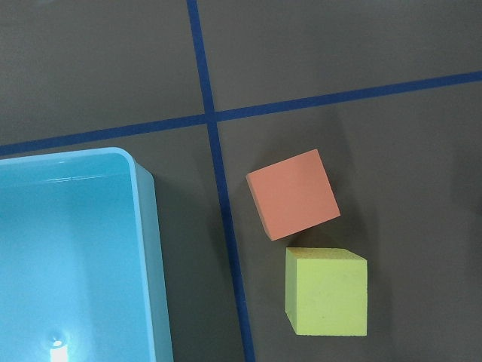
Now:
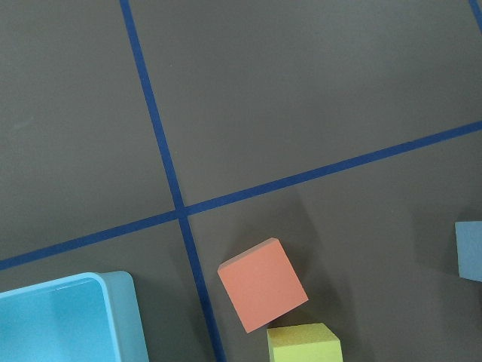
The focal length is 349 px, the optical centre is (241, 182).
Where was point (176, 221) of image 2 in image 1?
[204, 125]
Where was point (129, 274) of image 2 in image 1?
[150, 174]
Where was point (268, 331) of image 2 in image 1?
[288, 249]
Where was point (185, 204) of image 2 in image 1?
[216, 109]
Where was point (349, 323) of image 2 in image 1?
[371, 253]
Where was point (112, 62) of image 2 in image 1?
out of view
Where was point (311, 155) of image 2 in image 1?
[356, 74]
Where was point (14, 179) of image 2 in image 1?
[35, 59]
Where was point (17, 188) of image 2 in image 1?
[38, 69]
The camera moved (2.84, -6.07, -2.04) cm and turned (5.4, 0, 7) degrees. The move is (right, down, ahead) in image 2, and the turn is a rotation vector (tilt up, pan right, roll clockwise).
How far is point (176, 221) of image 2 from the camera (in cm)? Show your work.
Match in image 1: (204, 125)
Lens distortion: small
With the camera's turn undone = (204, 125) rotated by (-5.4, 0, -7) degrees = (200, 163)
Disparity in y = 163 - 221 = -58 px
Pixels from centre = 163 - 182 = -19 px
Depth = (focal length * move down - pixels from centre * move ahead) / disparity = (349 * (-6.07) - (-19) * (-2.04)) / (-58) = (-2118.43 - 38.76) / (-58) = -2157.19 / (-58) = 37.2 cm
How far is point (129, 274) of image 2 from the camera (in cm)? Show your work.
Match in image 1: (150, 174)
Lens distortion: small
With the camera's turn undone = (150, 174) rotated by (-5.4, 0, -7) degrees = (151, 218)
Disparity in y = 218 - 274 = -56 px
Pixels from centre = 218 - 182 = 36 px
Depth = (focal length * move down - pixels from centre * move ahead) / disparity = (349 * (-6.07) - 36 * (-2.04)) / (-56) = (-2118.43 - (-73.44)) / (-56) = -2044.99 / (-56) = 36.5 cm
